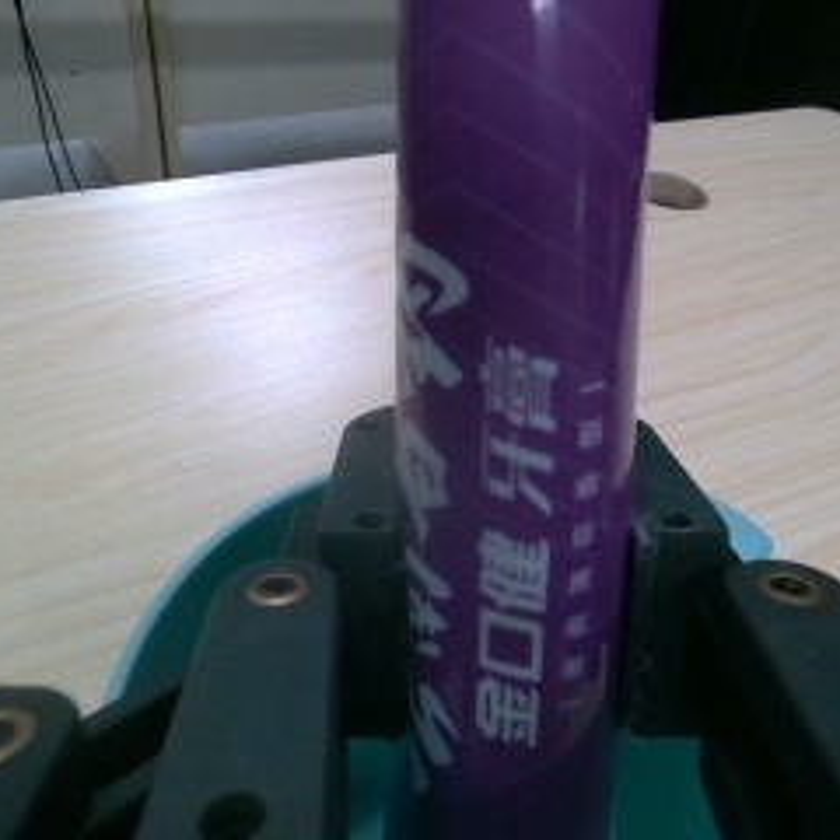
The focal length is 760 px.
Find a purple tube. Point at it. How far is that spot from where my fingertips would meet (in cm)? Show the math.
Where the fingertips would meet: at (485, 470), depth ~ 11.4 cm
Purple tube: at (526, 75), depth ~ 5.9 cm
Ahead = object depth - fingertip depth = 5.9 - 11.4 = -5.5 cm
Right of the fingertips ~ -0.1 cm
Down from the fingertips ~ -3.5 cm
Distance = sqrt(ahead**2 + right**2 + down**2) = sqrt((-5.5)**2 + (-0.1)**2 + (-3.5)**2) = 6.5 cm
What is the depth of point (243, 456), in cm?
24.9
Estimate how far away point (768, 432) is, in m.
0.290
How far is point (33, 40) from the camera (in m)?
1.136
